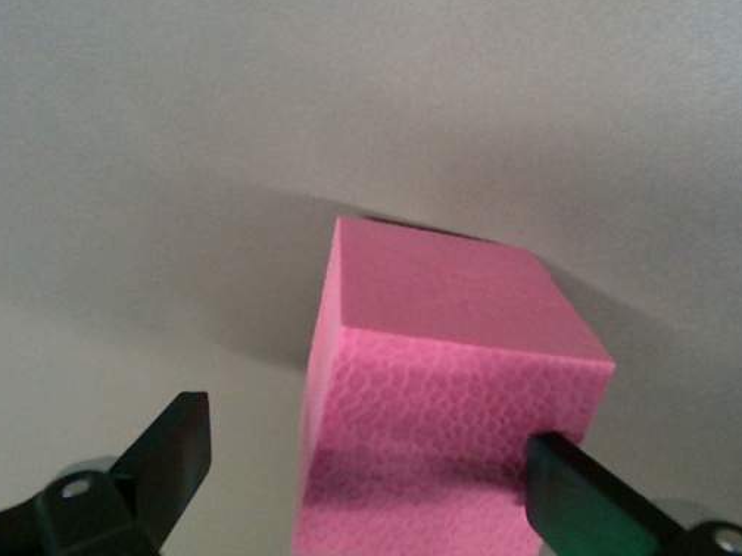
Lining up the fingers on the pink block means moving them 2cm to the right and 4cm up.
